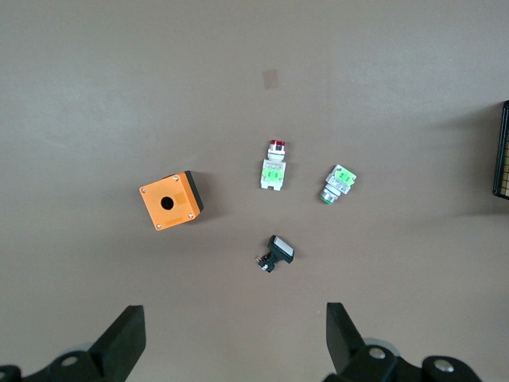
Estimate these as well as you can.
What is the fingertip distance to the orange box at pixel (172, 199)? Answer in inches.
14.3 in away.
